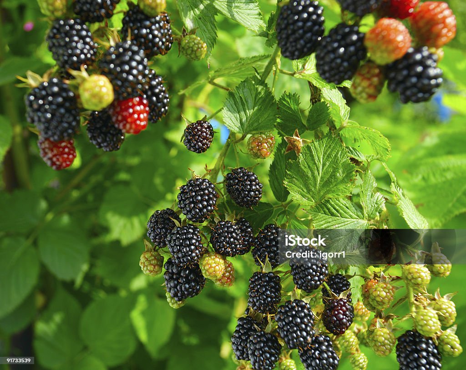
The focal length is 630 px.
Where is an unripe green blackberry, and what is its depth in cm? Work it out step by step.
Location: (427, 322)
Opposite edges: (419, 309), (434, 334)
Span in pixels = √((434 − 419)² + (334 − 309)²) = 29 px
Physical span ≈ 1.5 cm
Depth = focal length × physical span / span in pixels = 630 × 1.5 / 29 = 32.6 cm
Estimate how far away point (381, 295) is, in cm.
31.7
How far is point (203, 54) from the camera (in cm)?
33.9
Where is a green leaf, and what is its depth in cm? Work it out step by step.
Location: (320, 173)
Opposite edges: (291, 195), (346, 152)
Span in pixels = √((346 − 291)² + (195 − 152)²) = 70 px
Physical span ≈ 3.7 cm
Depth = focal length × physical span / span in pixels = 630 × 3.7 / 70 = 33.3 cm
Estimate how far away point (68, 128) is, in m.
0.285
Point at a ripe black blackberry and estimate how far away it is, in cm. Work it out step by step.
Location: (53, 110)
Opposite edges: (42, 83), (66, 139)
Span in pixels = √((66 − 42)² + (139 − 83)²) = 61 px
Physical span ≈ 2.8 cm
Depth = focal length × physical span / span in pixels = 630 × 2.8 / 61 = 28.9 cm
